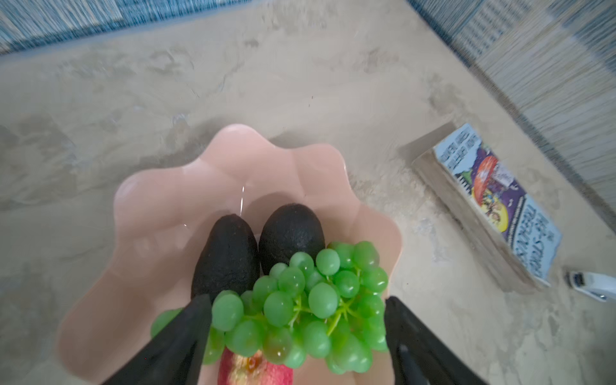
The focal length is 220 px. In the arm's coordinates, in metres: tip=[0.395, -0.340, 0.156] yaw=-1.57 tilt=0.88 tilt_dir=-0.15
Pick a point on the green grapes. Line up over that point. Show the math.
Green grapes: at (320, 297)
Where the gripper would land: (282, 303)
Error right in the image ≈ 0.024 m
Error up in the image ≈ 0.003 m
Image right, in the arm's axes = (cos(yaw), sin(yaw)) = (cos(-1.57), sin(-1.57)) = (0.001, -1.000)
Image up, in the arm's axes = (-sin(yaw), cos(yaw)) = (1.000, 0.001)
Move = error right × image right + error up × image up = 0.024 × (0.001, -1.000) + 0.003 × (1.000, 0.001) = (0.003, -0.024) m
New position = tip + move = (0.395, -0.340) + (0.003, -0.024) = (0.398, -0.364) m
Distance to move = √(0.003² + (-0.024)²) = 0.024 m
Already lined up (within 0.02 m)? 0.024 ≥ 0.02, so no
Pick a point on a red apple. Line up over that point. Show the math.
Red apple: at (253, 370)
Where the gripper would land: (282, 303)
Error right in the image ≈ -0.015 m
Error up in the image ≈ -0.039 m
Image right, in the arm's axes = (cos(yaw), sin(yaw)) = (cos(-1.57), sin(-1.57)) = (0.001, -1.000)
Image up, in the arm's axes = (-sin(yaw), cos(yaw)) = (1.000, 0.001)
Move = error right × image right + error up × image up = -0.015 × (0.001, -1.000) + (-0.039) × (1.000, 0.001) = (-0.039, 0.015) m
New position = tip + move = (0.395, -0.340) + (-0.039, 0.015) = (0.356, -0.325) m
Distance to move = √((-0.039)² + 0.015²) = 0.042 m
Already lined up (within 0.02 m)? 0.042 ≥ 0.02, so no
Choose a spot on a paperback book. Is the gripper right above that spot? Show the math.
Paperback book: at (500, 206)
Where the gripper would land: (282, 303)
Error right in the image ≈ 0.301 m
Error up in the image ≈ 0.100 m
Image right, in the arm's axes = (cos(yaw), sin(yaw)) = (cos(-1.57), sin(-1.57)) = (0.001, -1.000)
Image up, in the arm's axes = (-sin(yaw), cos(yaw)) = (1.000, 0.001)
Move = error right × image right + error up × image up = 0.301 × (0.001, -1.000) + 0.100 × (1.000, 0.001) = (0.100, -0.301) m
New position = tip + move = (0.395, -0.340) + (0.100, -0.301) = (0.495, -0.641) m
Distance to move = √(0.100² + (-0.301)²) = 0.317 m
Lined up (within 0.02 m)? 0.317 ≥ 0.02, so no
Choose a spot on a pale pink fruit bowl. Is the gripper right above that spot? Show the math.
Pale pink fruit bowl: at (233, 159)
Where the gripper would land: (282, 303)
Error right in the image ≈ -0.047 m
Error up in the image ≈ 0.120 m
Image right, in the arm's axes = (cos(yaw), sin(yaw)) = (cos(-1.57), sin(-1.57)) = (0.001, -1.000)
Image up, in the arm's axes = (-sin(yaw), cos(yaw)) = (1.000, 0.001)
Move = error right × image right + error up × image up = -0.047 × (0.001, -1.000) + 0.120 × (1.000, 0.001) = (0.120, 0.047) m
New position = tip + move = (0.395, -0.340) + (0.120, 0.047) = (0.515, -0.293) m
Distance to move = √(0.120² + 0.047²) = 0.129 m
Lined up (within 0.02 m)? 0.129 ≥ 0.02, so no
